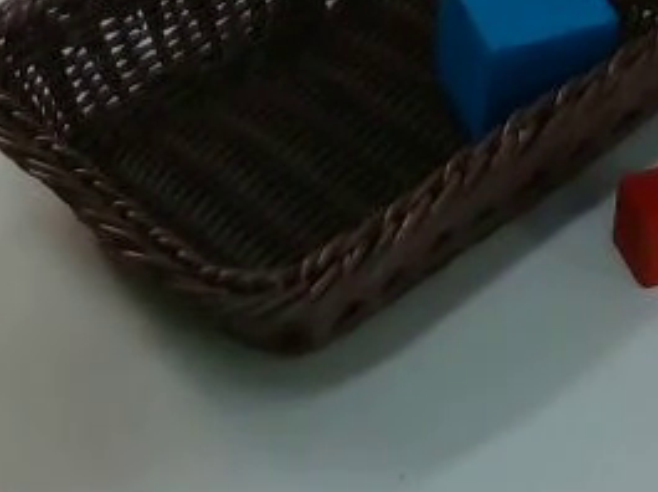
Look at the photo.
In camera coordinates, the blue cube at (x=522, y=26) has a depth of 0.55 m.
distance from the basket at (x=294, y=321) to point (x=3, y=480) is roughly 0.11 m
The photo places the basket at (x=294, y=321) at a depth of 0.47 m.
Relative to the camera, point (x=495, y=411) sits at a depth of 0.50 m.
